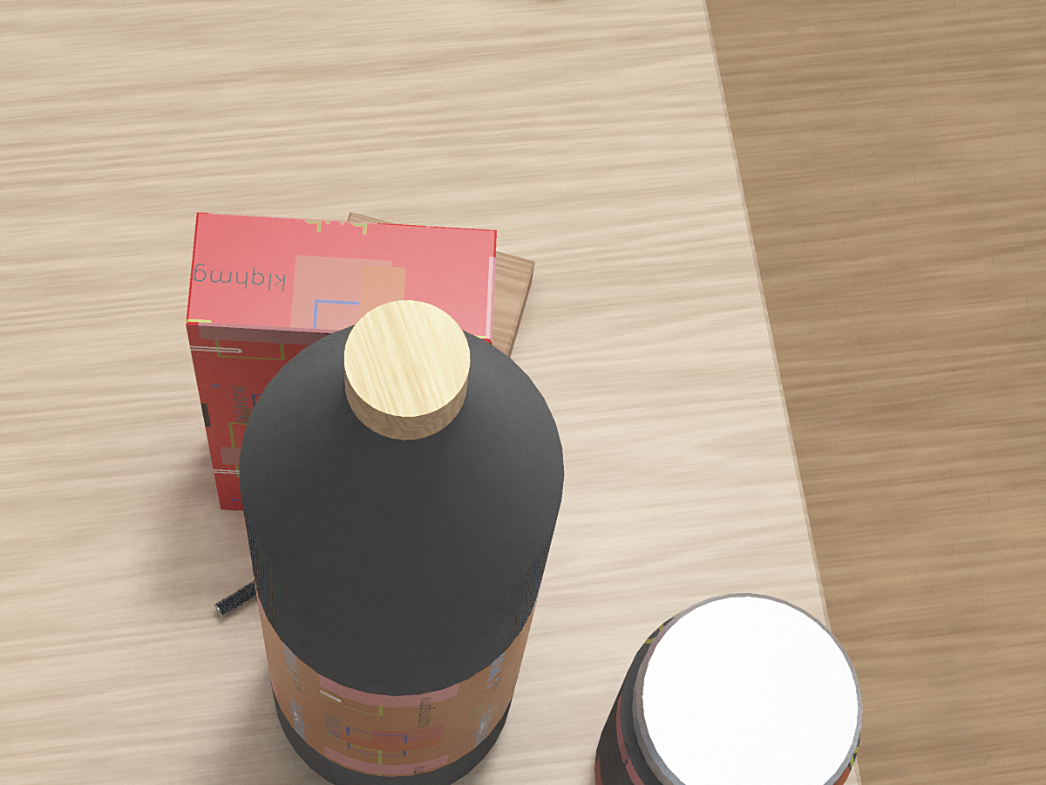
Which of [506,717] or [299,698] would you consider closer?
[299,698]

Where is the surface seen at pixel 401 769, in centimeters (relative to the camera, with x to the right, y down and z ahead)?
(-4.1, 12.8, 76.5)

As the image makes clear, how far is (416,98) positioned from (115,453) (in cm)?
19.1

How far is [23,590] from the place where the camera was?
83.1cm

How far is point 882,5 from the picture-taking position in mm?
1727

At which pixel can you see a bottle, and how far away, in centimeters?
[398,542], 57.6 centimeters

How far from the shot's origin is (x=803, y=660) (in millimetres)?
721

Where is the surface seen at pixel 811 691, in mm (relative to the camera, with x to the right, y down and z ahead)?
(91, 95, 717)

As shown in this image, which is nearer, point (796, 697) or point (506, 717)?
point (796, 697)

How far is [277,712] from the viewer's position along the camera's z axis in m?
0.81

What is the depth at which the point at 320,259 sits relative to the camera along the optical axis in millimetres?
692

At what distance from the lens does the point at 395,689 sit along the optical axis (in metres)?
0.66

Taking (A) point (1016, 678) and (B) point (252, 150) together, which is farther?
(A) point (1016, 678)

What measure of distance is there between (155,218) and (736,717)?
0.32 meters

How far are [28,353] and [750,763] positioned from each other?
331mm

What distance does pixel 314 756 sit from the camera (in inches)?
31.06

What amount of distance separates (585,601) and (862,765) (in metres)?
0.72

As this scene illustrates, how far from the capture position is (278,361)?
0.71 meters
